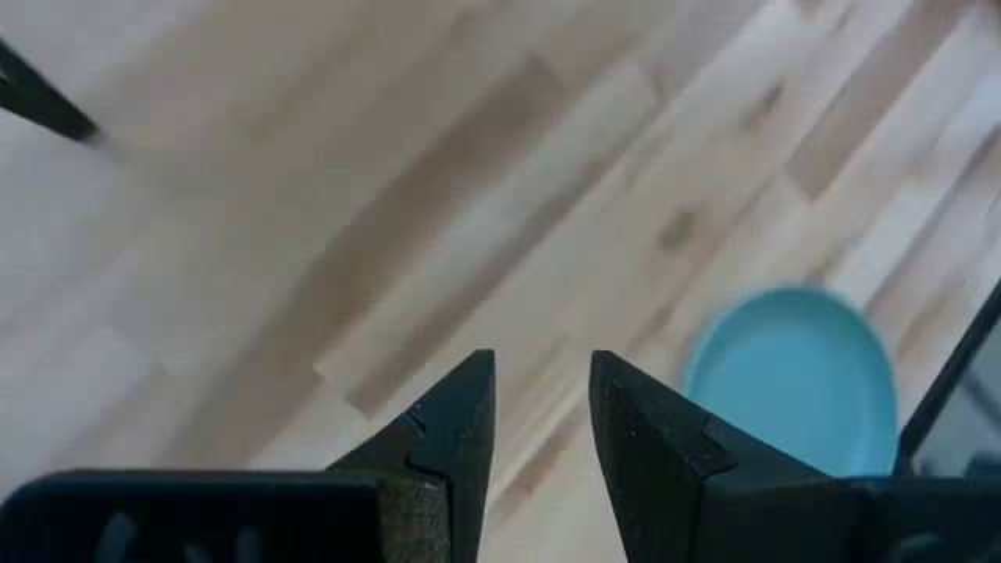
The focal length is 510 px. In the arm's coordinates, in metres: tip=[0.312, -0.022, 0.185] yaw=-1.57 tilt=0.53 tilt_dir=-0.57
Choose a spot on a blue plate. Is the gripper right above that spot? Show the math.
Blue plate: pixel (787, 372)
Where the gripper would land: (422, 348)
Error right in the picture ≈ 0.265 m
Error up in the picture ≈ -0.022 m
Picture right, in the arm's axes = (cos(yaw), sin(yaw)) = (cos(-1.57), sin(-1.57)) = (0.001, -1.000)
Picture up, in the arm's axes = (-sin(yaw), cos(yaw)) = (1.000, 0.001)
Move = error right × picture right + error up × picture up = 0.265 × (0.001, -1.000) + (-0.022) × (1.000, 0.001) = (-0.022, -0.265) m
New position = tip + move = (0.312, -0.022) + (-0.022, -0.265) = (0.290, -0.287) m
Length of the move = √((-0.022)² + (-0.265)²) = 0.266 m
Lined up (within 0.02 m)? 0.266 ≥ 0.02, so no
